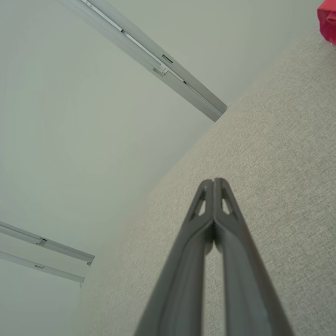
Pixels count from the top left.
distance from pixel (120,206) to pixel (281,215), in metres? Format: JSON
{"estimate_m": 0.932}
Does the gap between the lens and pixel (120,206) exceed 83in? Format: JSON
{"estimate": false}
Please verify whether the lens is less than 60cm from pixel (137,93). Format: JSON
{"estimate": false}
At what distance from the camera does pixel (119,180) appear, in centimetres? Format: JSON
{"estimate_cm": 98.6}
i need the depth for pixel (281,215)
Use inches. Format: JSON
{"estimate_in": 7.7}
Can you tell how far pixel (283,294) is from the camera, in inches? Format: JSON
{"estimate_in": 6.4}
